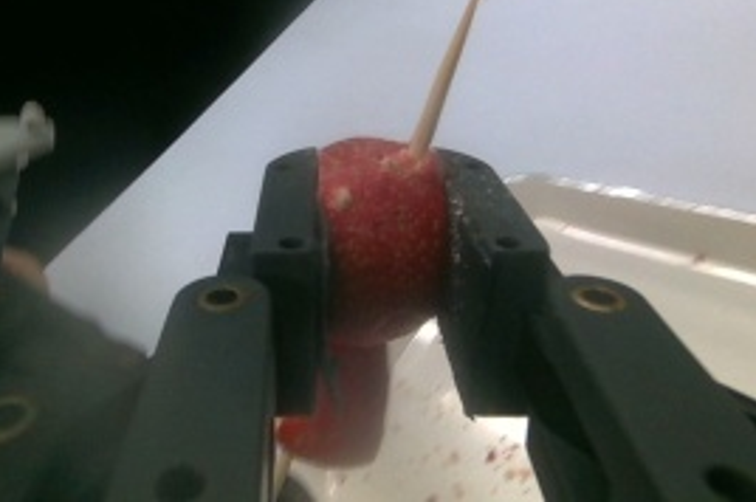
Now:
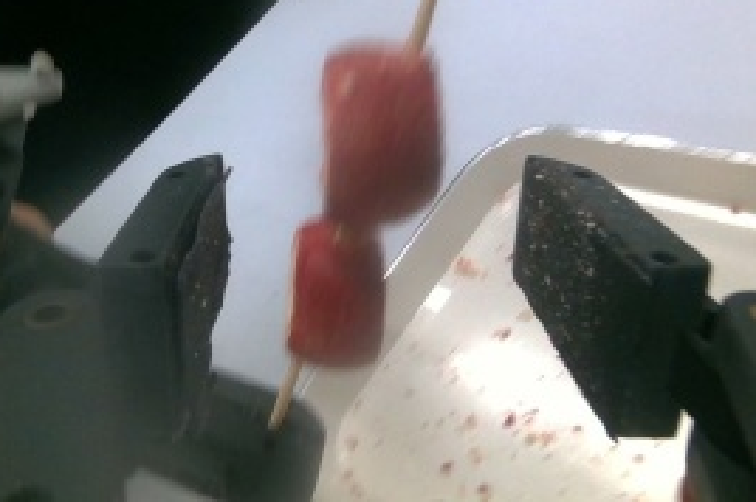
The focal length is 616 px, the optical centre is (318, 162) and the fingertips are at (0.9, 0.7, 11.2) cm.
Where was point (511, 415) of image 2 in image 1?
[493, 451]
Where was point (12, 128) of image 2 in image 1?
[3, 180]
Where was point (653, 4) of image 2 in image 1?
[631, 59]
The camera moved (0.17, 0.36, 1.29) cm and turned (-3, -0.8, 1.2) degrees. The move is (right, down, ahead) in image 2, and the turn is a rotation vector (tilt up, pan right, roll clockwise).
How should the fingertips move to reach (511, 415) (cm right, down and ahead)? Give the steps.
Same point in image 1: (493, 451)
Lens distortion: small
Corrected for the turn = (493, 451) rotated by (3, 0.8, -1.2) degrees = (504, 410)
Parallax in x = 504 - 511 = -7 px, too small to triangulate
Depth by eye ≈ 17.6 cm
Right of the camera = (x - centre x) · depth / focal length = (511 - 318) · 17.6 / 616 = 5.5 cm
Down from the camera = (y - centre y) · depth / focal length = (415 - 162) · 17.6 / 616 = 7.2 cm
Offset = (right, down, depth) - fingertips = (5.5, 7.2, 17.6) - (0.9, 0.7, 11.2) = (4.6, 6.5, 6.4) cm
Between the fingers? no
